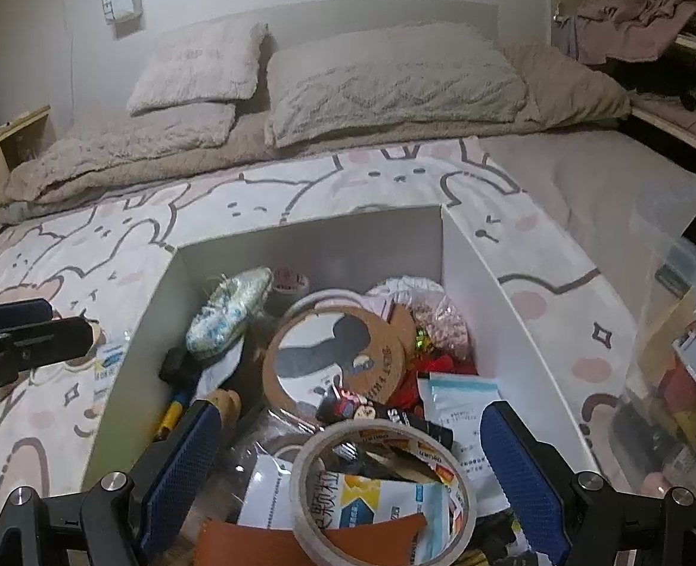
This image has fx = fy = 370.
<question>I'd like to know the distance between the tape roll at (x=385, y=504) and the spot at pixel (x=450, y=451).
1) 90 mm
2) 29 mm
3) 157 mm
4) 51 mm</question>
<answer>4)</answer>
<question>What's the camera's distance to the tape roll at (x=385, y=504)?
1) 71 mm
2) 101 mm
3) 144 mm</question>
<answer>3)</answer>
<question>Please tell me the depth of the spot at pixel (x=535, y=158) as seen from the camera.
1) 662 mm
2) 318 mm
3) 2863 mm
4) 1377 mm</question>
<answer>1)</answer>
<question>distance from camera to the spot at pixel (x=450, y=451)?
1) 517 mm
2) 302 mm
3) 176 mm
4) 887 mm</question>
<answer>3)</answer>
